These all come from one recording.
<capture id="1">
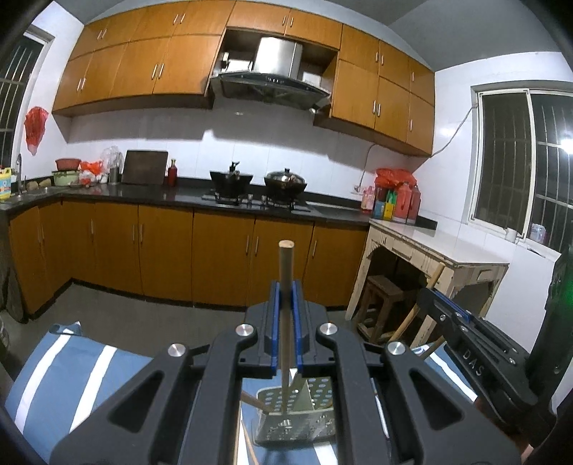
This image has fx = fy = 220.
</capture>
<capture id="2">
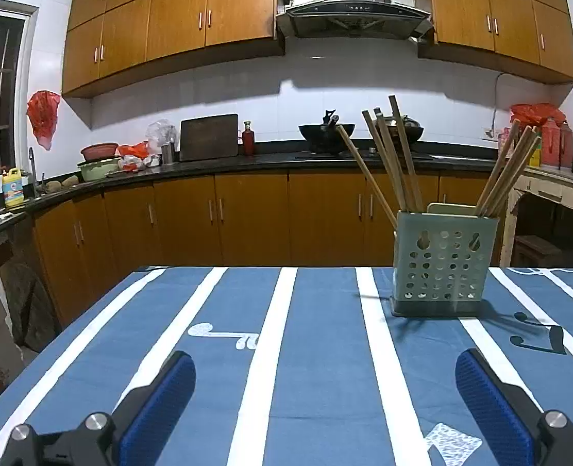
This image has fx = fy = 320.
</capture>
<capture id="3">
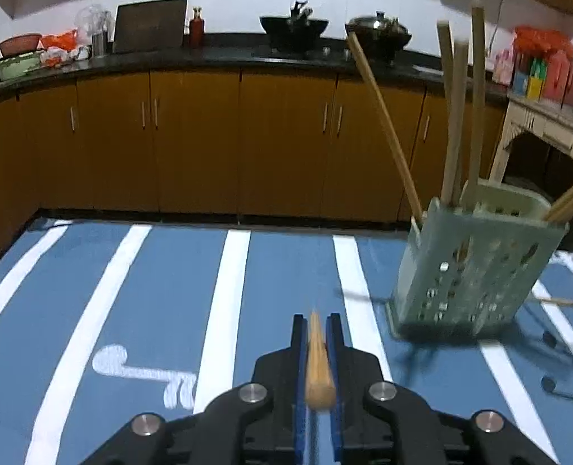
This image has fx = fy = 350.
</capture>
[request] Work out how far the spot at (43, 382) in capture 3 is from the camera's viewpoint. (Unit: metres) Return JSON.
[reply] {"answer_m": 0.22}
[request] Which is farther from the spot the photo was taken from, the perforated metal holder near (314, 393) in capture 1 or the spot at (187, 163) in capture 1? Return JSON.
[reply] {"answer": "spot at (187, 163) in capture 1"}
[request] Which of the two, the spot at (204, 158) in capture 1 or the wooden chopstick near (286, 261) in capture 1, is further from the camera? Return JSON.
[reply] {"answer": "spot at (204, 158) in capture 1"}
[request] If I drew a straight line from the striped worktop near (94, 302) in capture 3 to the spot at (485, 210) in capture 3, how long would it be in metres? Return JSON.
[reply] {"answer_m": 0.40}
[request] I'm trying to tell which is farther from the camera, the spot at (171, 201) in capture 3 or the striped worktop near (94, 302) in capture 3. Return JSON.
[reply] {"answer": "spot at (171, 201) in capture 3"}
